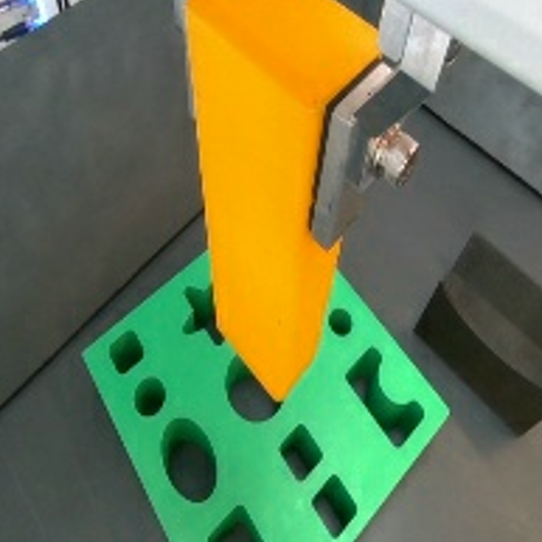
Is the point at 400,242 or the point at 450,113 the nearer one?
the point at 400,242

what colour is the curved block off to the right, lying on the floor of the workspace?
dark grey, almost black

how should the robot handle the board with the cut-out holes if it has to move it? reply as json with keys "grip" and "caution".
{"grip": "lift clear first, then grasp the board by an outer edge", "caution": "don't press down on it or drag it while something is resting in a hole"}

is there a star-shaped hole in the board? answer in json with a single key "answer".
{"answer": "yes"}

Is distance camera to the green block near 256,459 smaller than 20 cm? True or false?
false

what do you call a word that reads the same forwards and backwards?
a palindrome

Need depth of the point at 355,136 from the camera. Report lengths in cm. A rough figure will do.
around 11 cm

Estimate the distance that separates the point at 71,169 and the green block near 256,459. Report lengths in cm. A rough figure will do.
around 27 cm

